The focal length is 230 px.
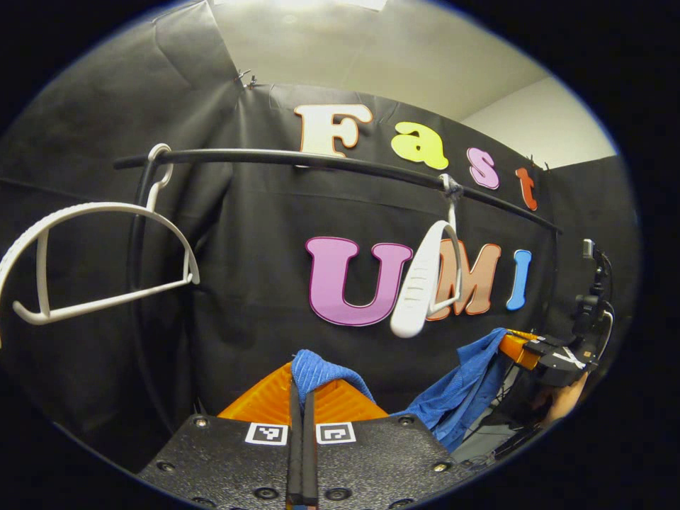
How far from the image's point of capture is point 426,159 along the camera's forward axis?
724mm

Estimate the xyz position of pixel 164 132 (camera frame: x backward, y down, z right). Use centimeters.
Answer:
(-28.5, -29.0, -33.4)

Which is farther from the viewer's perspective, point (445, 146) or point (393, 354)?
point (445, 146)

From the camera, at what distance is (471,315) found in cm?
69.6

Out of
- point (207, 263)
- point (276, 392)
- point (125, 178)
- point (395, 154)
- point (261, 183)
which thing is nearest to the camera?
point (276, 392)

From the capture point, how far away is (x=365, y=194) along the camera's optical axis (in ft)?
2.194

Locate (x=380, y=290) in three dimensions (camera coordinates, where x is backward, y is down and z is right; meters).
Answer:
(-0.658, 0.116, 0.123)

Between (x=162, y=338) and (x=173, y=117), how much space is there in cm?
58.3

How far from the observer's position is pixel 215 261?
1.854 ft

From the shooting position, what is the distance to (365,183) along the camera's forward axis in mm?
671

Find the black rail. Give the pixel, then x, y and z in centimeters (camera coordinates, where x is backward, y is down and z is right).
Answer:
(338, 164), at (-22.9, -11.1, 0.2)

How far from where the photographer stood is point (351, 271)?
25.83 inches

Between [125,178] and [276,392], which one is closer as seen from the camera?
[276,392]

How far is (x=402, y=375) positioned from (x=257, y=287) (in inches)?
23.19

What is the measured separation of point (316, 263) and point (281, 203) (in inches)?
8.93

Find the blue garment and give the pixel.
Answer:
(452,397)

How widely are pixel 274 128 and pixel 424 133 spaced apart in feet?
1.900

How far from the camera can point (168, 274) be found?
1.208ft

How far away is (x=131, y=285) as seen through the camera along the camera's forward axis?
15.3 centimetres
